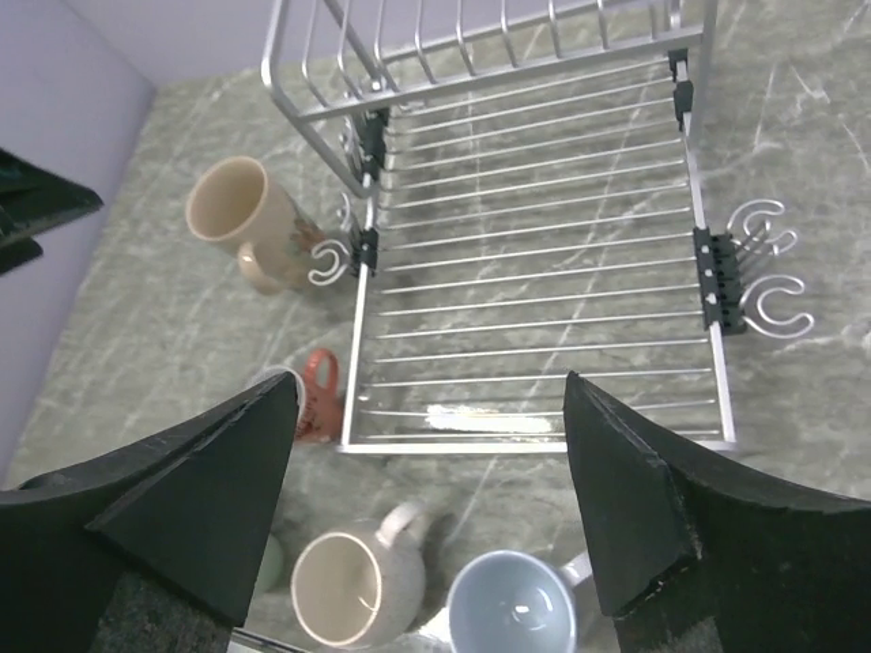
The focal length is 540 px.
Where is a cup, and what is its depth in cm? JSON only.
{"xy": [358, 581], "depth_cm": 47.9}
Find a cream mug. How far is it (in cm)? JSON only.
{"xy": [259, 214], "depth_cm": 48.9}
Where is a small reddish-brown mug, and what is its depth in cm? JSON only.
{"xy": [319, 421], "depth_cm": 48.6}
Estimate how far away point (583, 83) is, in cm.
58.2
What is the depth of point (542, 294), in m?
0.515
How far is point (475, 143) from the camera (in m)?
0.604
